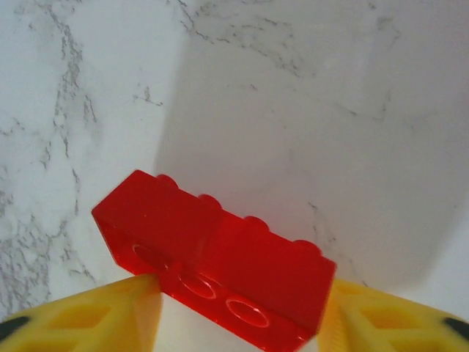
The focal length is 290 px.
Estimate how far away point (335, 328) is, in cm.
7.1
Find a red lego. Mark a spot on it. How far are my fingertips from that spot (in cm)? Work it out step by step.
Where the fingertips would meet: pixel (236, 289), depth ~ 9.3 cm
Red lego: pixel (258, 282), depth ~ 6.7 cm
Forward = object depth - fingertip depth = 6.7 - 9.3 = -2.6 cm
Right of the fingertips ~ 0.5 cm
Down from the fingertips ~ -1.2 cm
Distance = sqrt(forward**2 + right**2 + down**2) = sqrt((-2.6)**2 + 0.5**2 + (-1.2)**2) = 2.9 cm
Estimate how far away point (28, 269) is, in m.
0.116
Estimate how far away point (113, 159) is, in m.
0.120
